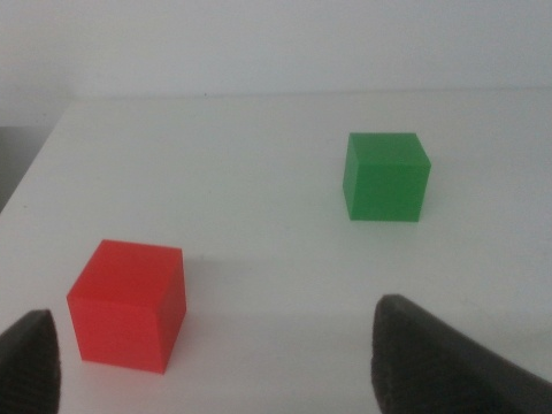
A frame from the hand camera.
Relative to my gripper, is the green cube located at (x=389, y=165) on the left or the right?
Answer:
right
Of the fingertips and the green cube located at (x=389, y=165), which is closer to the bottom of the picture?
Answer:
the fingertips
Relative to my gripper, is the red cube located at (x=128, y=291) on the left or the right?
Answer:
left
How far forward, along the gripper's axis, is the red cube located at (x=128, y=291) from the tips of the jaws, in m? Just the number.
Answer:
0.142
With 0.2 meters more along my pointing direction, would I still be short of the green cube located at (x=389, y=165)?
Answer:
yep
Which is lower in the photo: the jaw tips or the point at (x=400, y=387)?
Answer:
the point at (x=400, y=387)
